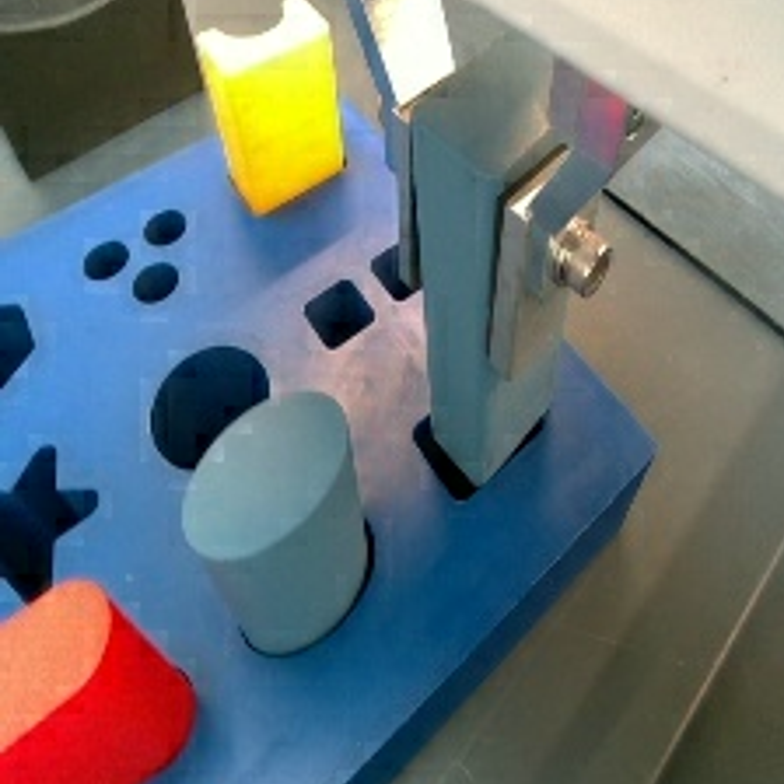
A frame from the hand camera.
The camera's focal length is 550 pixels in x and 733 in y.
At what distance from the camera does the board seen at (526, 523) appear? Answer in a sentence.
The z-distance from the camera to the board seen at (526, 523) is 18 cm.
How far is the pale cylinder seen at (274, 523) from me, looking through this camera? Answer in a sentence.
The estimated depth of the pale cylinder seen at (274, 523) from the camera is 13 cm.
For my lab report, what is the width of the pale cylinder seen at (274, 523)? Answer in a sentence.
The width across the pale cylinder seen at (274, 523) works out to 5 cm.
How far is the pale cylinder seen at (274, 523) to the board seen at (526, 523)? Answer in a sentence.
From the pale cylinder seen at (274, 523) to the board seen at (526, 523) it is 9 cm.
